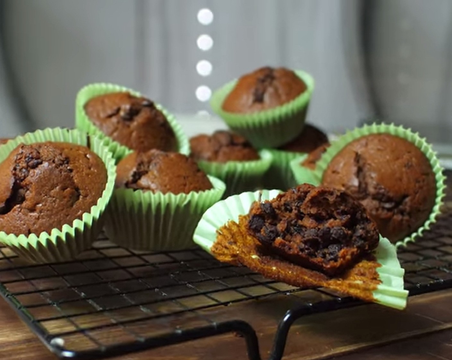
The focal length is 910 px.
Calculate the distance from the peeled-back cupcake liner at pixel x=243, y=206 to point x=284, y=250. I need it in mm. About 49 mm.
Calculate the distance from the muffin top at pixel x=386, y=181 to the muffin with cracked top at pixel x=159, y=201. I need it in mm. About 132 mm.
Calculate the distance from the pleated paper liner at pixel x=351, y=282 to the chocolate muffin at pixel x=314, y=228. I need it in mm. About 33 mm.
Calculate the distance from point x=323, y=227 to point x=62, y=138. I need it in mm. About 175 mm.
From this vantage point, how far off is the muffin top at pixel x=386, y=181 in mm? 529 mm or so.
